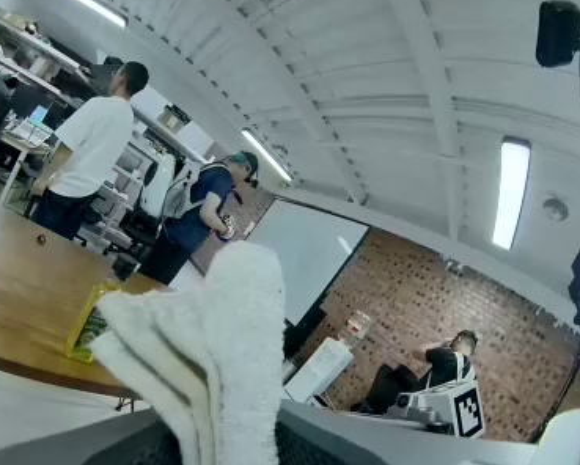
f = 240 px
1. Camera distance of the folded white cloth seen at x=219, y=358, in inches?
3.0
